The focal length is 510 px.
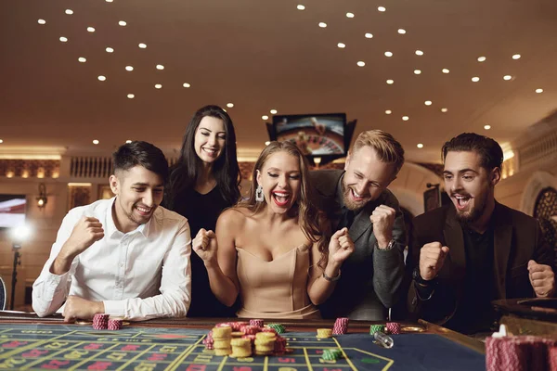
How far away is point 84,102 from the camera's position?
743cm

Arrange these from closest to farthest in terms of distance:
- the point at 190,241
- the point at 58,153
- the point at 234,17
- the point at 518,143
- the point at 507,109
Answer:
1. the point at 190,241
2. the point at 234,17
3. the point at 507,109
4. the point at 518,143
5. the point at 58,153

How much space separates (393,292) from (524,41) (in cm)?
407

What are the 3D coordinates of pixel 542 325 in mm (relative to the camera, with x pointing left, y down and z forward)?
(-627, 332, 1202)

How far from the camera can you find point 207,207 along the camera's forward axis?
2.87 meters

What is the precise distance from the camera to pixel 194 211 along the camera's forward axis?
2.86 meters

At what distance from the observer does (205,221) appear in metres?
2.87

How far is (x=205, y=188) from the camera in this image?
2.94m

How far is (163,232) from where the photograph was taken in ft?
7.91

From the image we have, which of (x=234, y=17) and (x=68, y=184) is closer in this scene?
(x=234, y=17)

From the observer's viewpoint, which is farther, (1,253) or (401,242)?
(1,253)

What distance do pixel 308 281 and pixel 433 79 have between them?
15.3 ft

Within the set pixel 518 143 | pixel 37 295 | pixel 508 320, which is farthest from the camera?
pixel 518 143

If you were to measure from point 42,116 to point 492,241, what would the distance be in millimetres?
7576

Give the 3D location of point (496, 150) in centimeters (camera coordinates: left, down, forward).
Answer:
(-112, -18, 261)

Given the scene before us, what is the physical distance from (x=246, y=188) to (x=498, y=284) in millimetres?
8583

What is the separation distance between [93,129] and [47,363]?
8402 millimetres

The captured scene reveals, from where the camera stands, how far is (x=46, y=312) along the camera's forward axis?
2098 millimetres

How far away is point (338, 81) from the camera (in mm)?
6469

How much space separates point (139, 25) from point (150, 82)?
1.54m

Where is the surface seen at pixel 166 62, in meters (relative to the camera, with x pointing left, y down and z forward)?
(1.32, -1.45, 5.98)

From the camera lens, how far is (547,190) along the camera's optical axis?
8.71m

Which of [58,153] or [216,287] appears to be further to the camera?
[58,153]
